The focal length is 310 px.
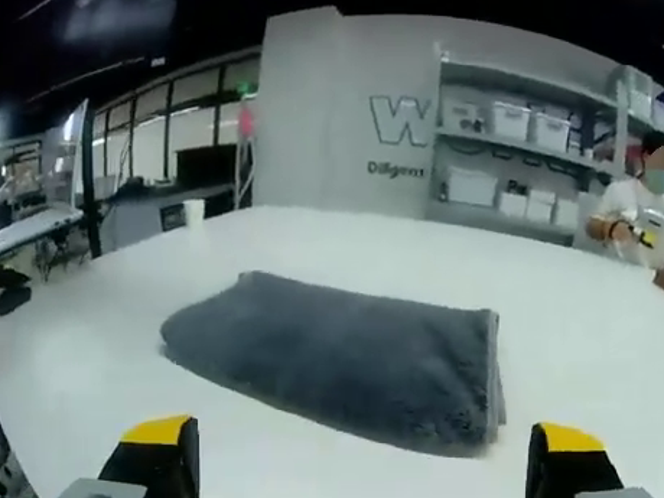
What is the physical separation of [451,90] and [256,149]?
1.893 m

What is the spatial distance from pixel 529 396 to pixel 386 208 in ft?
8.670

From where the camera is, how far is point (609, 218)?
95.2cm

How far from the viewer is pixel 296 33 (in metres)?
2.473

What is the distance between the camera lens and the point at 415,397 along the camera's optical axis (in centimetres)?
20.9

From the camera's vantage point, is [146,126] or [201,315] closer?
[201,315]

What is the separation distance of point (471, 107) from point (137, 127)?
4.635 m

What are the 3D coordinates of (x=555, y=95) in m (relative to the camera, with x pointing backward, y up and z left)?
(-1.799, 1.357, -1.788)

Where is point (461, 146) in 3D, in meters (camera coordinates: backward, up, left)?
(-2.436, 0.940, -1.119)

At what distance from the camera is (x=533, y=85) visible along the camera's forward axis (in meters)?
1.765

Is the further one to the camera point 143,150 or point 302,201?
point 143,150

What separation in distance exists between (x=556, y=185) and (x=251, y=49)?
3591 mm

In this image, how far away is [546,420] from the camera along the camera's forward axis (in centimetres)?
19.2

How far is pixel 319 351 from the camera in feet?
0.859

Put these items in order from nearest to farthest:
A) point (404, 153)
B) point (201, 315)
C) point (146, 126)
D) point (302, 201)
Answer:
point (201, 315), point (404, 153), point (302, 201), point (146, 126)

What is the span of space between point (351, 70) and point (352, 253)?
2555 millimetres

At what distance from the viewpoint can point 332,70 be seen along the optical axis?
8.304 feet

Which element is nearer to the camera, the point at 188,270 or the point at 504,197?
the point at 188,270

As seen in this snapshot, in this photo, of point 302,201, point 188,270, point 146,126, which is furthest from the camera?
point 146,126

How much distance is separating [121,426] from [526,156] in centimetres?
299.6

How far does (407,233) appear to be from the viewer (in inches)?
35.25

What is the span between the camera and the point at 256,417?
21.5 cm

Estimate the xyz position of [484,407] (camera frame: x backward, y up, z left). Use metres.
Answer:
(-0.186, -0.117, -0.114)
